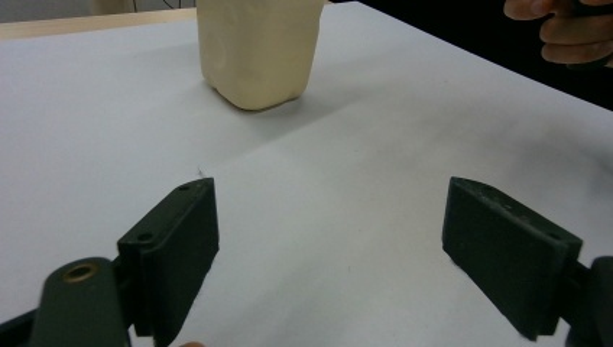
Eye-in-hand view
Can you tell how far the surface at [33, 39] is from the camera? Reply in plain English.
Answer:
Looks like 0.307 metres.
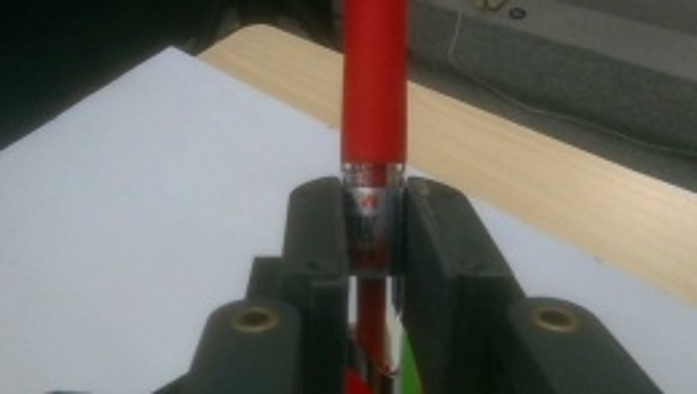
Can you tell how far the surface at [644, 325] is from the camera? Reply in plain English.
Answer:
Looks like 0.300 metres.
